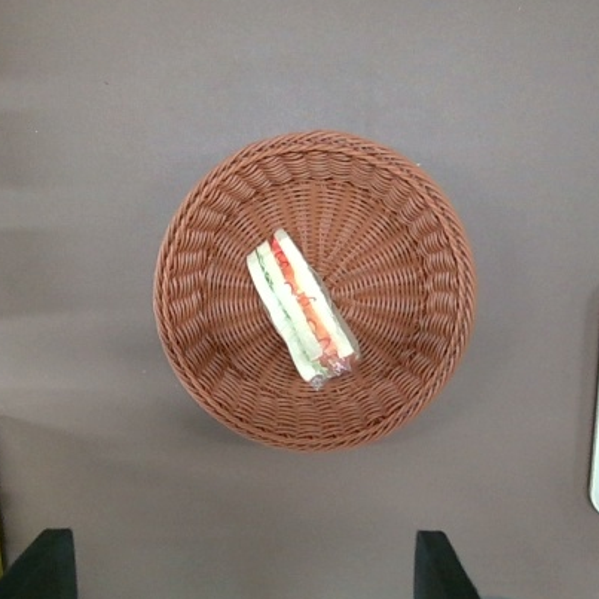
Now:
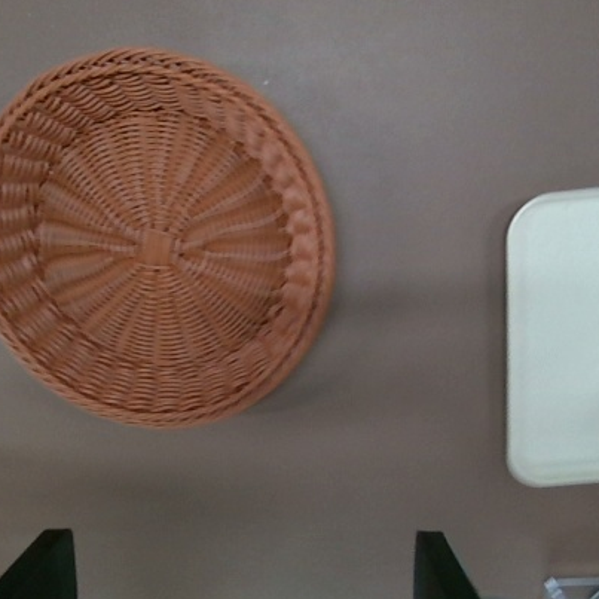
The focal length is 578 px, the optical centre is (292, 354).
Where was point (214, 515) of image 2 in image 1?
[323, 534]
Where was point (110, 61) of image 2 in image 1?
[308, 141]
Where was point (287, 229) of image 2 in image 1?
[426, 286]
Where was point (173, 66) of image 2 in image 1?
[360, 149]
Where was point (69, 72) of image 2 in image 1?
[272, 146]
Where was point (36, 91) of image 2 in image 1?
[241, 159]
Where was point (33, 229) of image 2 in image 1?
[202, 270]
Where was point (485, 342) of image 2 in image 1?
[578, 392]
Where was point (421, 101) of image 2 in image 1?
[545, 189]
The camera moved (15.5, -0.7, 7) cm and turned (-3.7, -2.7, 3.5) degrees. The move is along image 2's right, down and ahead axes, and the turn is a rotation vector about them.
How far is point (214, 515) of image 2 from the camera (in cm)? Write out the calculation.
Same point in image 1: (323, 534)
Lens distortion: small
Without the rotation = (323, 534) rotated by (3.7, 2.7, -3.5) degrees = (359, 491)
Shift in x = 359 − 214 = 145 px
Pixels from centre = 359 − 292 = 67 px
Depth = (focal length × move right − pixels from centre × move ahead) ÷ shift = (578 × 15.5 − 67 × 7) ÷ 145 = (8959 − 469) ÷ 145 = 8490 ÷ 145 = 58.6 cm
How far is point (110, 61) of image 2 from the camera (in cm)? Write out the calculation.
Same point in image 1: (308, 141)
Lens distortion: small
Without the rotation = (308, 141) rotated by (3.7, 2.7, -3.5) degrees = (322, 96)
Shift in x = 322 − 110 = 212 px
Pixels from centre = 322 − 292 = 30 px
Depth = (focal length × move right − pixels from centre × move ahead) ÷ shift = (578 × 15.5 − 30 × 7) ÷ 212 = (8959 − 210) ÷ 212 = 8749 ÷ 212 = 41.3 cm
